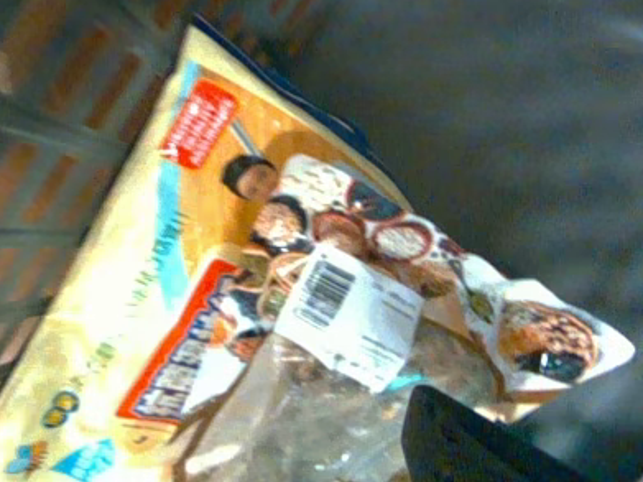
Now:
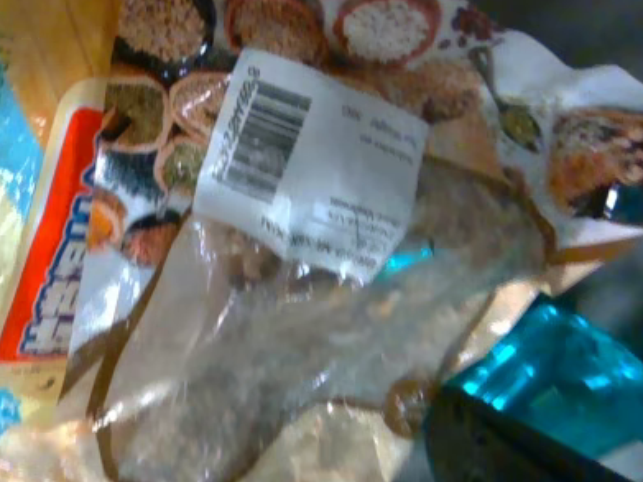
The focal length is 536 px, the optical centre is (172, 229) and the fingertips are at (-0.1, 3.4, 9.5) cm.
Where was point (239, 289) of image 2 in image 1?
[297, 385]
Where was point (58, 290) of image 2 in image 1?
[170, 370]
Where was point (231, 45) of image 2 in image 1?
[313, 240]
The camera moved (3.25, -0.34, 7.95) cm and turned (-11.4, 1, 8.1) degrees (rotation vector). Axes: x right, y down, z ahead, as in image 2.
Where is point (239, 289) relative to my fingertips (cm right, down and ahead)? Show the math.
Same point in image 1: (297, 385)
Lens distortion: small
Corrected for the turn = (297, 385) rotated by (11.4, -1, -8.1) degrees = (296, 257)
Shift in x = 296 - 239 = 57 px
Pixels from centre = 296 - 172 = 124 px
Depth = (focal length × move right - pixels from centre × move ahead) / shift = (536 × 3.25 - 124 × 7.95) / 57 = (1742 - 985.8) / 57 = 756.2 / 57 = 13.3 cm
Right of the camera = (x - centre x) × depth / focal length = (239 - 172) × 13.3 / 536 = 1.7 cm
Down from the camera = (y - centre y) × depth / focal length = (289 - 229) × 13.3 / 536 = 1.5 cm
Offset = (right, down, depth) - fingertips = (1.7, 1.5, 13.3) - (-0.1, 3.4, 9.5) = (1.8, -1.9, 3.8) cm
Is that point where the fingertips would close? no
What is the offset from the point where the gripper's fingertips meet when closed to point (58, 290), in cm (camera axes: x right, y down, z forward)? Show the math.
Same point in image 1: (170, 370)
Lens distortion: small
Corrected for the turn = (170, 370) rotated by (11.4, -1, -8.1) degrees = (173, 260)
Shift in x = 173 - 58 = 115 px
Pixels from centre = 173 - 172 = 1 px
Depth = (focal length × move right - pixels from centre × move ahead) / shift = (536 × 3.25 - 1 × 7.95) / 115 = (1742 - 7.95) / 115 = 1734.05 / 115 = 15.1 cm
Right of the camera = (x - centre x) × depth / focal length = (58 - 172) × 15.1 / 536 = -3.2 cm
Down from the camera = (y - centre y) × depth / focal length = (290 - 229) × 15.1 / 536 = 1.7 cm
Offset = (right, down, depth) - fingertips = (-3.2, 1.7, 15.1) - (-0.1, 3.4, 9.5) = (-3.1, -1.7, 5.6) cm
Is that point where the fingertips would close? no
